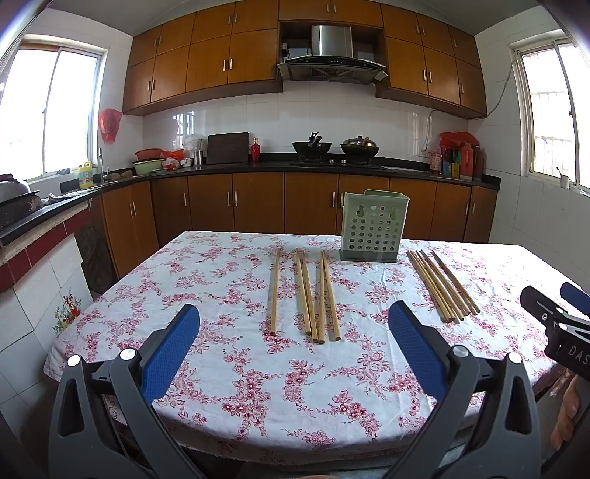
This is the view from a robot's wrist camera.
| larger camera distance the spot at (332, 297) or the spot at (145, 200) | spot at (145, 200) |
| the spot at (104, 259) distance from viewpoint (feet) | 3.9 |
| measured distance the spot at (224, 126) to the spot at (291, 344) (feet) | 7.3 |
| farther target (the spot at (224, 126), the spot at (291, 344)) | spot at (224, 126) |
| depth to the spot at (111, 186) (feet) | 3.9 |
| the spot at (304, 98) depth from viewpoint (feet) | 6.0 |
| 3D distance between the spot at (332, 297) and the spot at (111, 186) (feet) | 5.3 |
